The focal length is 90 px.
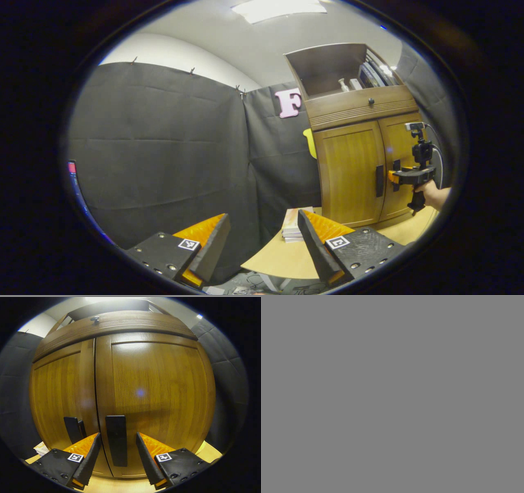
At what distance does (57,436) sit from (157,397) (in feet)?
0.908

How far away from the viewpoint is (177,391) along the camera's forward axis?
0.488ft

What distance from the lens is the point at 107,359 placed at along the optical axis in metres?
0.144

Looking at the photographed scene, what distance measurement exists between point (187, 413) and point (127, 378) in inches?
5.80

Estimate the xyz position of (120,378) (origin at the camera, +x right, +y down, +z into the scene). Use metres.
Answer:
(-0.017, -0.033, 0.147)

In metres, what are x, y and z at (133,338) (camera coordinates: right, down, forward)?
(0.011, -0.129, 0.142)

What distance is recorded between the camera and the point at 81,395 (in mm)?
149

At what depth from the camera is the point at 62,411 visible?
0.149m

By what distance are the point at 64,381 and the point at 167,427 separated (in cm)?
23.7

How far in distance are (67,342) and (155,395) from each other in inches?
9.65

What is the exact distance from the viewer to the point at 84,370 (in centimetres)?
14.5

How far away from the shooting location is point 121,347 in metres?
0.144

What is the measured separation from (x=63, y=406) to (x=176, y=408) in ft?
0.778

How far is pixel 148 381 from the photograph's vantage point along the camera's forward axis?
0.148 metres

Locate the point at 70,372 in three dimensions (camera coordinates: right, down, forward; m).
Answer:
(-0.124, -0.054, 0.144)

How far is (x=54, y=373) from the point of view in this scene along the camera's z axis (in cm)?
14.2

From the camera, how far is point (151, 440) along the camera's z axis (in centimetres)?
11.4

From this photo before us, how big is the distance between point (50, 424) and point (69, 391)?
0.139 m
